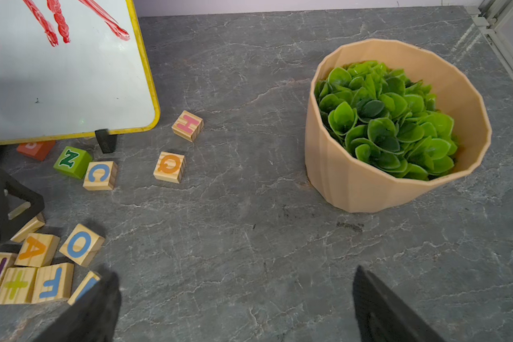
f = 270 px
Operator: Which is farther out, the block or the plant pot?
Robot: The block, by depth.
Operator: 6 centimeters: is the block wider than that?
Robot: no
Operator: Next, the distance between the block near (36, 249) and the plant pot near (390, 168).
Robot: Roughly 34.2 centimeters in a straight line.
